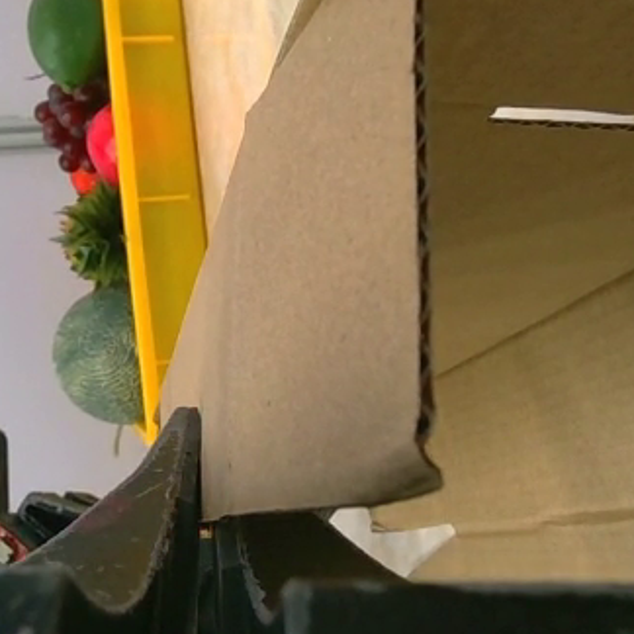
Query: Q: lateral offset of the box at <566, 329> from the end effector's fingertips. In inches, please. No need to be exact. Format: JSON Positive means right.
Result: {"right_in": 3}
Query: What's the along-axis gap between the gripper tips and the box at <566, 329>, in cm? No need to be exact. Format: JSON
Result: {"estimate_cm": 4}
